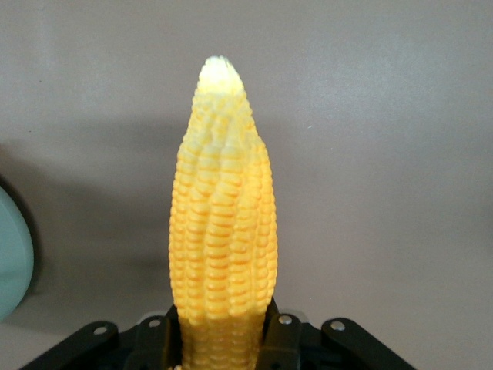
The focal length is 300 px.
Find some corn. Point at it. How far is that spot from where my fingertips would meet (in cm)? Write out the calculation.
Where the fingertips would meet: pixel (228, 294), depth ≈ 16.4 cm
Corn: pixel (223, 227), depth ≈ 10.8 cm
Forward = object depth - fingertip depth = 10.8 - 16.4 = -5.6 cm
Right of the fingertips ≈ 0.2 cm
Down from the fingertips ≈ -4.5 cm
Distance = sqrt(forward^2 + right^2 + down^2) = sqrt((-5.6)^2 + 0.2^2 + (-4.5)^2) = 7.2 cm
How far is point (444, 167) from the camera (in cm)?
32.5
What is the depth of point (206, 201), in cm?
10.7
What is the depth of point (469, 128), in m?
0.312
